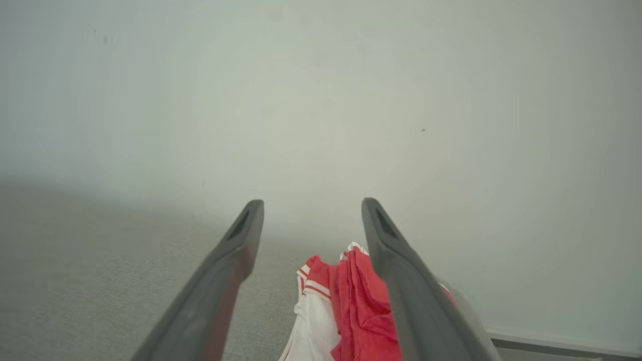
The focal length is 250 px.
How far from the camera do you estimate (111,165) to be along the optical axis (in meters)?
0.520

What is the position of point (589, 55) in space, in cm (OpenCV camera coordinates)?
(42.3, -22.7, 35.8)

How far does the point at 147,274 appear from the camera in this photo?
295 millimetres

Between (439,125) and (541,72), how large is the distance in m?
0.170

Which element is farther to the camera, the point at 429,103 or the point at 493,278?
the point at 493,278

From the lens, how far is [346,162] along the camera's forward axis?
476 mm

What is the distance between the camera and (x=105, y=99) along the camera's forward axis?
458 mm

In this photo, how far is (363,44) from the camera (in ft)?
1.269

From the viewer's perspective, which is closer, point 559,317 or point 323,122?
point 323,122

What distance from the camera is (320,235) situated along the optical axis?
556mm

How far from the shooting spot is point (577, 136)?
0.411m

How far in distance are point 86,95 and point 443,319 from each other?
670mm

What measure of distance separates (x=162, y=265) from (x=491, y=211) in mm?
585

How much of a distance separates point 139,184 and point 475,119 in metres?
0.689

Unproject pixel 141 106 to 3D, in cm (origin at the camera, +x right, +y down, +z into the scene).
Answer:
(-34.4, -17.9, 45.9)

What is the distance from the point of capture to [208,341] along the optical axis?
0.189ft

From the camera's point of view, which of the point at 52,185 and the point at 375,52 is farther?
the point at 52,185

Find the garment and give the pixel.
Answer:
(346,305)
